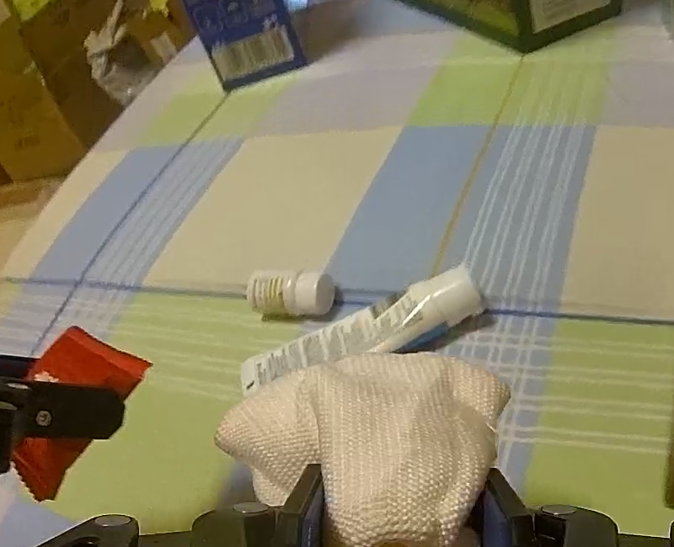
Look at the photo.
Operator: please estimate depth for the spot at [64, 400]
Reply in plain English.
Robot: Relative to the camera, the spot at [64, 400] sits at a depth of 7.5 inches.
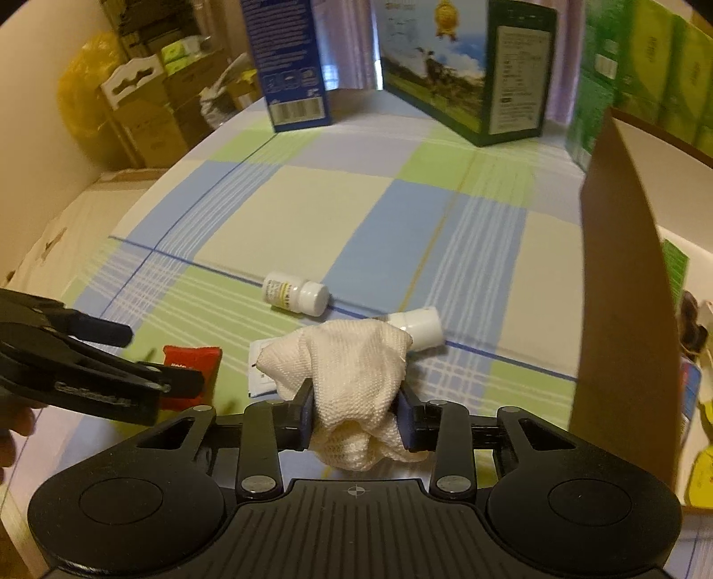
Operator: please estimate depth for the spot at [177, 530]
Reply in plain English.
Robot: Relative to the camera, the spot at [177, 530] sits at a depth of 1.6 inches.
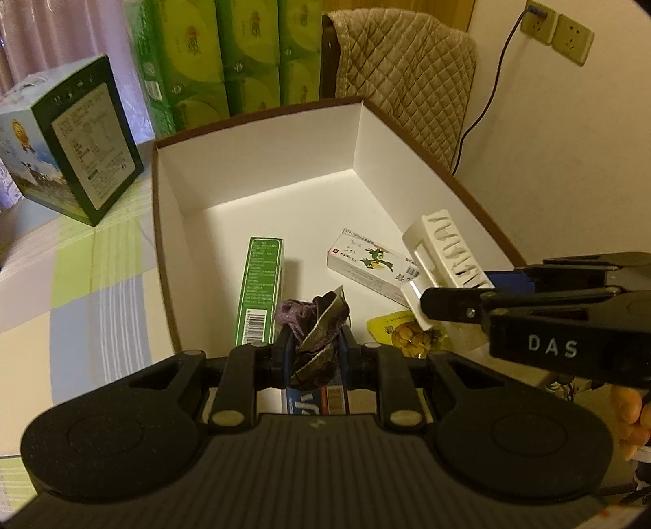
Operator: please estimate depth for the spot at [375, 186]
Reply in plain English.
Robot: Relative to the camera, the spot at [375, 186] sits at a depth of 14.9 inches.
